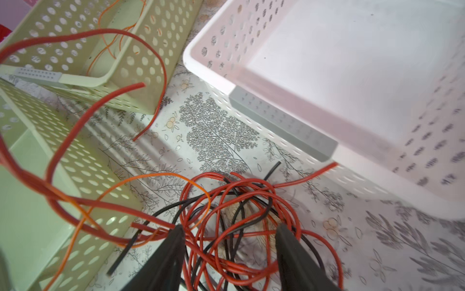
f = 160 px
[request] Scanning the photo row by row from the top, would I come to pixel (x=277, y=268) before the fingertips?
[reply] No.
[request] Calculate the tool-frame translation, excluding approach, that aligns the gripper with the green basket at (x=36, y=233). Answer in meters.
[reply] 0.246 m to the left, 0.105 m down.
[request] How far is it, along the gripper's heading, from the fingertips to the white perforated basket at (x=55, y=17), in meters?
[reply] ~0.253 m.
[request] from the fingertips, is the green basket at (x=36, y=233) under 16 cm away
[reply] No.
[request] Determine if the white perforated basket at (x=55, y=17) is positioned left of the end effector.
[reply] Yes.
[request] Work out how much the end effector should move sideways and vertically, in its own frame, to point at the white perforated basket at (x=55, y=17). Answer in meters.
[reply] 0.271 m to the left, 0.136 m up.
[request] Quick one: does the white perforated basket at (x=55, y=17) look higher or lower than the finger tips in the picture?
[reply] Higher.
